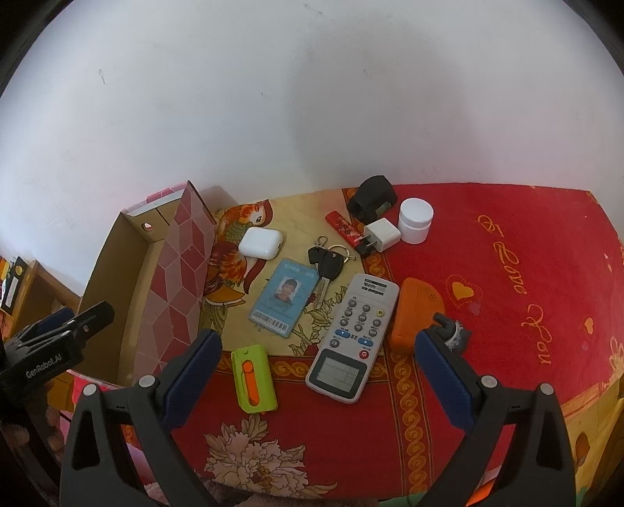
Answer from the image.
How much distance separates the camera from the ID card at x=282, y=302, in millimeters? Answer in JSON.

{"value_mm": 268}

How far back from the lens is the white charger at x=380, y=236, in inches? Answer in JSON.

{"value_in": 10.7}

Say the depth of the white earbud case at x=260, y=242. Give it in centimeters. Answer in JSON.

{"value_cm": 31.5}

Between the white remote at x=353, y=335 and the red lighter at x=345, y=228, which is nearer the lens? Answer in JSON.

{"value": "white remote"}

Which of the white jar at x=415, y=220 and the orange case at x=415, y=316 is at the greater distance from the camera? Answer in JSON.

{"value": "white jar"}

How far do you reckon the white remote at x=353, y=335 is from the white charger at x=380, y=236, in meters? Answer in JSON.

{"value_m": 0.121}

